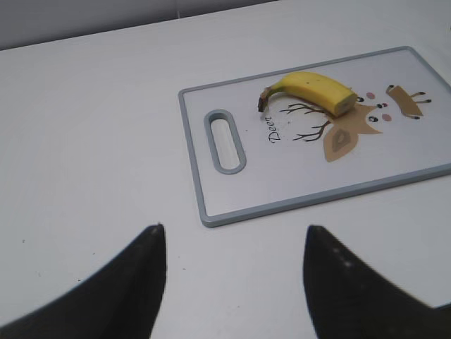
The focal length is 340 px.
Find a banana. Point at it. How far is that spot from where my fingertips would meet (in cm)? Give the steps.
Where the fingertips would meet: pixel (233, 251), depth ≈ 12.0 cm
Banana: pixel (317, 88), depth ≈ 45.1 cm
Forward = object depth - fingertip depth = 45.1 - 12.0 = 33.1 cm
Right of the fingertips ≈ 11.5 cm
Down from the fingertips ≈ -12.2 cm
Distance = √(forward² + right² + down²) = √(33.1² + 11.5² + (-12.2)²) = 37.1 cm
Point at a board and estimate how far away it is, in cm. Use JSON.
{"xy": [292, 157], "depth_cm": 41.9}
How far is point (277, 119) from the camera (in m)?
0.461
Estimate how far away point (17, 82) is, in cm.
56.4
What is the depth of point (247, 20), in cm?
62.6
